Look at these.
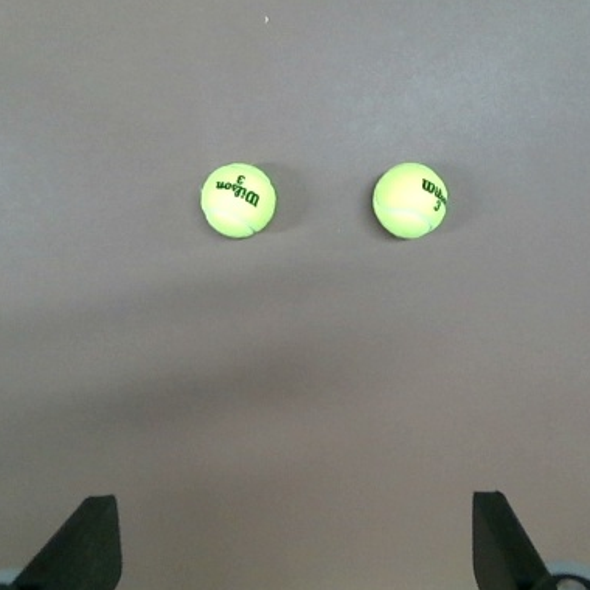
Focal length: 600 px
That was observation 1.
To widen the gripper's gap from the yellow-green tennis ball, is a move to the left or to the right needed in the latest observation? Left.
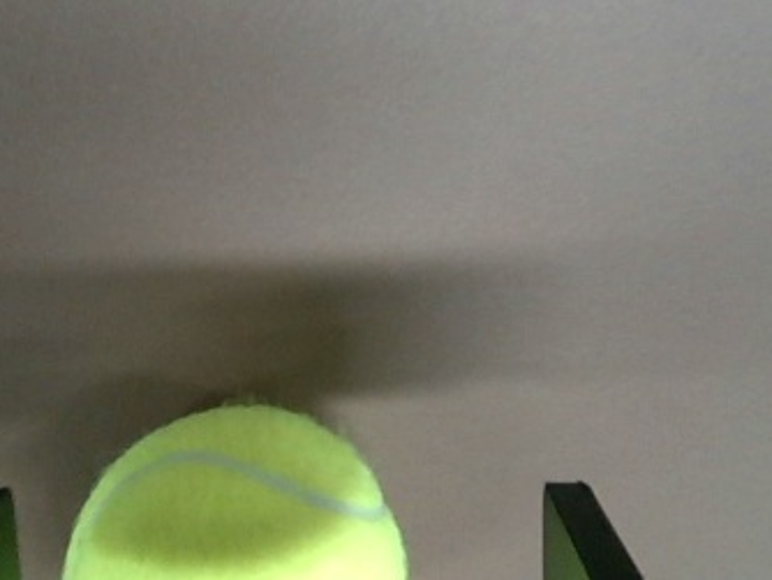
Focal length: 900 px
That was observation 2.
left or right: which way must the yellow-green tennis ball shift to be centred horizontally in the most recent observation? Right.
